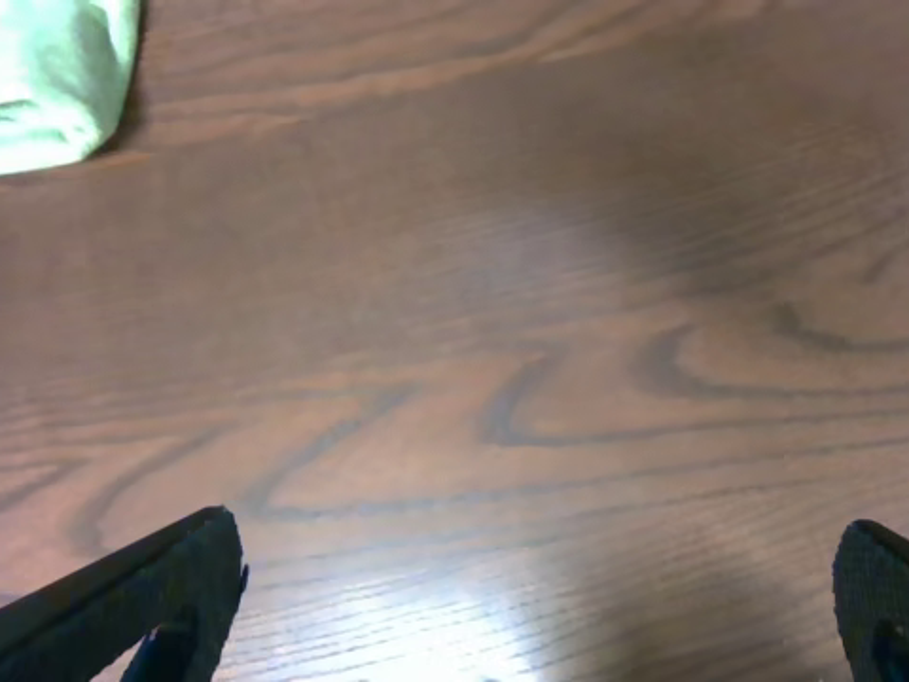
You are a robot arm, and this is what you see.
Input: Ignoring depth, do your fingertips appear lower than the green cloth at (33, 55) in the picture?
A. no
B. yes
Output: B
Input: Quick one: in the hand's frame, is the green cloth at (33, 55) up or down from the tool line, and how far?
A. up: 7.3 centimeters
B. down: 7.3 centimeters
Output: A
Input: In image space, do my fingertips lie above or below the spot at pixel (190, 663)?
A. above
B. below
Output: A
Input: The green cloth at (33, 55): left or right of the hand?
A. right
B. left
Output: B
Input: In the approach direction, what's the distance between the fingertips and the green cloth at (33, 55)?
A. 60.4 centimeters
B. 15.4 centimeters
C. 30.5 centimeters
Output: C
